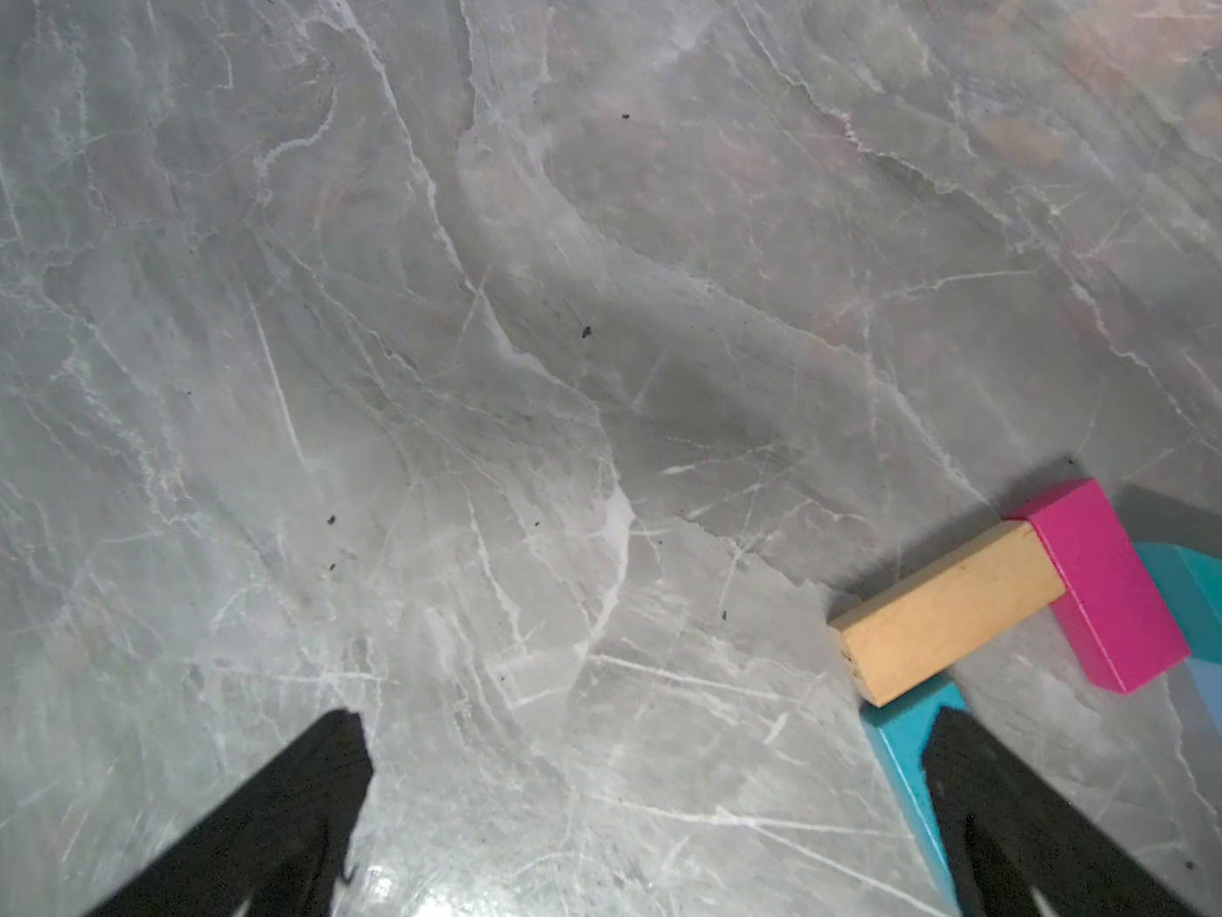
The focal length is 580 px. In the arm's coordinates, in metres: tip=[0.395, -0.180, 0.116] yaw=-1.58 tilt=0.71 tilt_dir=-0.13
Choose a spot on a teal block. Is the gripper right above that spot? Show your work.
Teal block: at (896, 759)
Where the gripper would land: (630, 643)
Gap right in the picture ~ 0.082 m
Gap up in the picture ~ -0.031 m
Picture right, in the arm's axes = (cos(yaw), sin(yaw)) = (cos(-1.58), sin(-1.58)) = (-0.009, -1.000)
Picture up, in the arm's axes = (-sin(yaw), cos(yaw)) = (1.000, -0.009)
Move = gap right * picture right + gap up * picture up = 0.082 * (-0.009, -1.000) + (-0.031) * (1.000, -0.009) = (-0.032, -0.082) m
Goal = tip + move = (0.395, -0.180) + (-0.032, -0.082) = (0.363, -0.262) m
Length of the move = sqrt((-0.032)**2 + (-0.082)**2) = 0.088 m
Lined up (within 0.02 m)? 0.088 >= 0.02, so no
